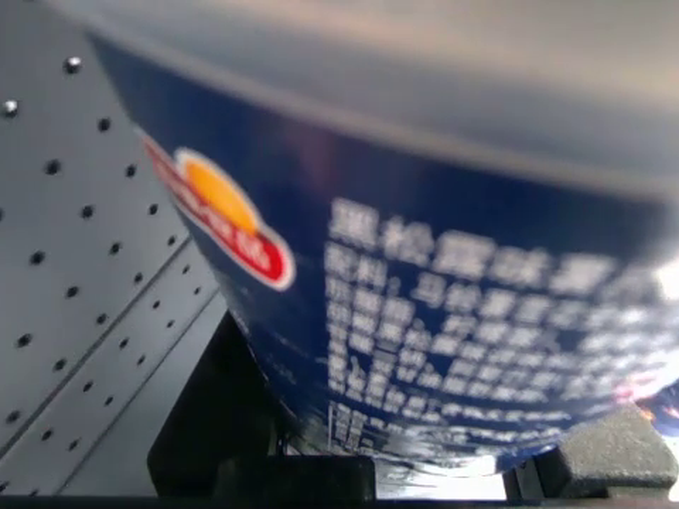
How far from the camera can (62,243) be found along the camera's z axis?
0.541 feet

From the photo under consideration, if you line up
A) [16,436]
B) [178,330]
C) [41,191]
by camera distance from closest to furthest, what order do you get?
[41,191] → [16,436] → [178,330]

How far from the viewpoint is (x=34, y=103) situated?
0.136 metres

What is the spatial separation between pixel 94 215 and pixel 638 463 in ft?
0.579

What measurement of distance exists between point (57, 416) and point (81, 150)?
119mm

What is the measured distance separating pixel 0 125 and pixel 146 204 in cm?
6.6

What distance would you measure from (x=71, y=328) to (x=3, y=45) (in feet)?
0.352

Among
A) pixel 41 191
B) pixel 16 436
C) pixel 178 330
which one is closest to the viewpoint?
pixel 41 191

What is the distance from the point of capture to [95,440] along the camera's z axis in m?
0.230

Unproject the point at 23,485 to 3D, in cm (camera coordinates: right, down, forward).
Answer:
(-13.7, 10.0, 19.9)

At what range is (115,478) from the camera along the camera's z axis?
0.842 ft

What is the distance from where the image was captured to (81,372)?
201 mm

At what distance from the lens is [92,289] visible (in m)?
0.186

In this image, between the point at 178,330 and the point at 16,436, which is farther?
the point at 178,330

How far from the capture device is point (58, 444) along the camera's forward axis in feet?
0.680

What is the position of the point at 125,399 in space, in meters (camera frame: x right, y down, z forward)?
(-0.110, 0.074, 0.238)

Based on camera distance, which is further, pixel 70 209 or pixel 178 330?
pixel 178 330

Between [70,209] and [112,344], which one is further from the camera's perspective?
[112,344]

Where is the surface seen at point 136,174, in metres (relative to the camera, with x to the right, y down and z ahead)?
(-0.079, -0.031, 0.181)

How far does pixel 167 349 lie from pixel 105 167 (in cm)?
11.9

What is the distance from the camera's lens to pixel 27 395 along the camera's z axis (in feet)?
0.590

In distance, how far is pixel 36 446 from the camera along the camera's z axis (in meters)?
0.195

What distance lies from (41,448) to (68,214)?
111mm
